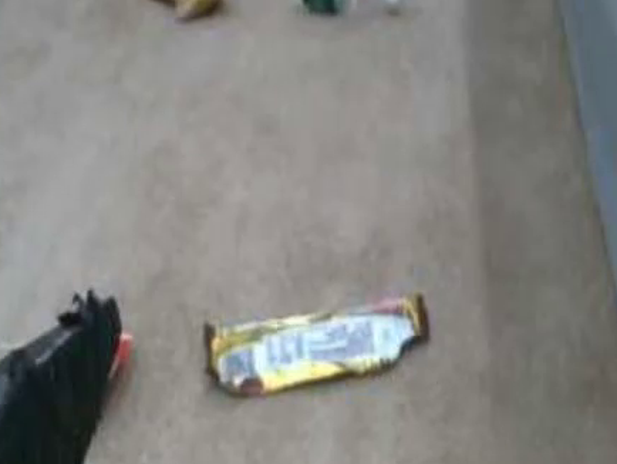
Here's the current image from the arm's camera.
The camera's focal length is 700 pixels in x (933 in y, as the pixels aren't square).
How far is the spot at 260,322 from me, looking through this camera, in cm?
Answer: 66.7
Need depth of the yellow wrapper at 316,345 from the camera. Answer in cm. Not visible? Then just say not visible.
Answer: 62.4
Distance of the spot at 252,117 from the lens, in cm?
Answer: 91.0
